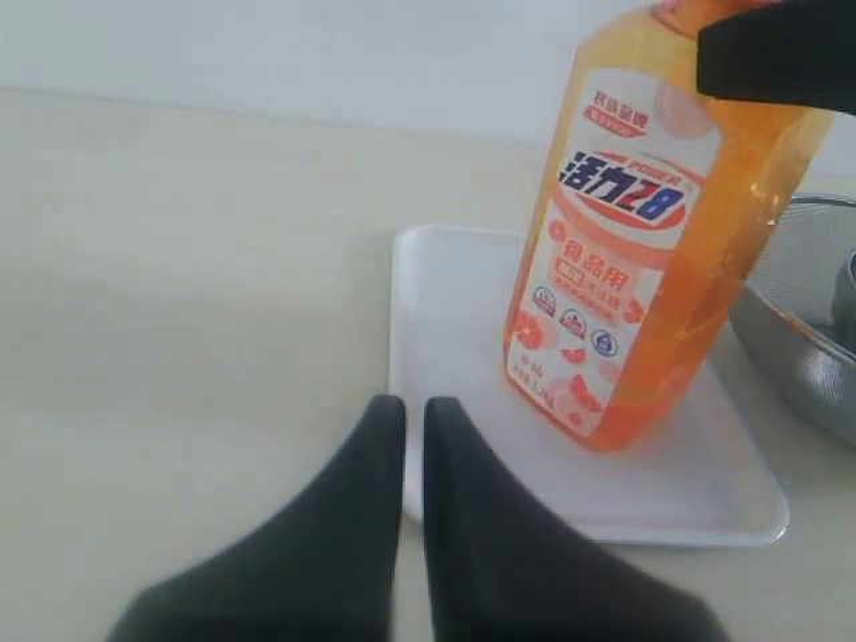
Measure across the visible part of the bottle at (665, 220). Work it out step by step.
Real span ~ 9.6 cm
Edges: (549, 157), (752, 267)
Apparent span = sqrt((752 - 549)**2 + (267 - 157)**2) = 231 px
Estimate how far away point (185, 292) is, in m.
0.41
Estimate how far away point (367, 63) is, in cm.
61.5
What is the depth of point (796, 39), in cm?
20.2
